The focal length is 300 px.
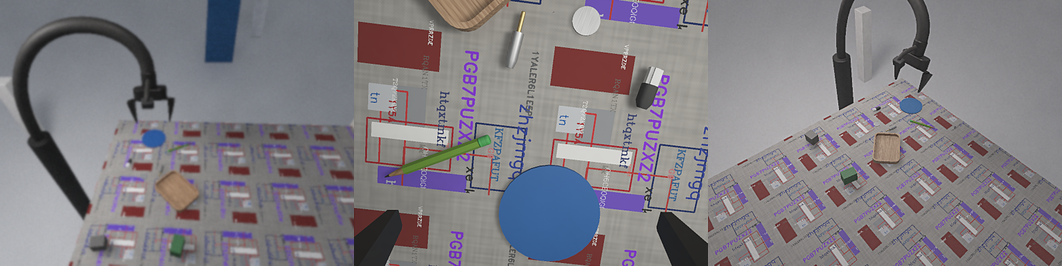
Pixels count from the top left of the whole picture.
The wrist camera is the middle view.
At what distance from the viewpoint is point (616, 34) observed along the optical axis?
26.3 centimetres

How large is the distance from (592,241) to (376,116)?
0.24 meters

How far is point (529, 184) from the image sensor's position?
28.3cm

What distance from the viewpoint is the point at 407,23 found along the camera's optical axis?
10.35 inches

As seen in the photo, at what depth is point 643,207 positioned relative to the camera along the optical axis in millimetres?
290

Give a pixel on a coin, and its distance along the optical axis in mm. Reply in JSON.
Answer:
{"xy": [586, 21], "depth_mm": 260}

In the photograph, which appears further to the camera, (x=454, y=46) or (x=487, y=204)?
(x=487, y=204)

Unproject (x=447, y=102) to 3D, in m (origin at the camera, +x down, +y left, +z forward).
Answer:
(-0.028, 0.077, 0.274)

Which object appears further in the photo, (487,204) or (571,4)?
(487,204)

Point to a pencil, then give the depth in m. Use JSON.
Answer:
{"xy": [442, 156], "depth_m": 0.274}

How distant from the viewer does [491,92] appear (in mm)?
273

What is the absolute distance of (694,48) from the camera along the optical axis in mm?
265

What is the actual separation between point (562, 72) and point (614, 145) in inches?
3.33

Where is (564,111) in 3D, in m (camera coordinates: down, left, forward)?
(-0.020, -0.031, 0.275)

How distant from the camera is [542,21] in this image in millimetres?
262

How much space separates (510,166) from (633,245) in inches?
5.78

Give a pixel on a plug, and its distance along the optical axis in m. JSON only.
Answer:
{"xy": [515, 43], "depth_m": 0.255}

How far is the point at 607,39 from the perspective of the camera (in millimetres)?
264

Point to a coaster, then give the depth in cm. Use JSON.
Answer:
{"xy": [549, 213], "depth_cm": 28.7}

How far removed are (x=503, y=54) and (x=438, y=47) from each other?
5.9 centimetres

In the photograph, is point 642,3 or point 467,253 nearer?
point 642,3
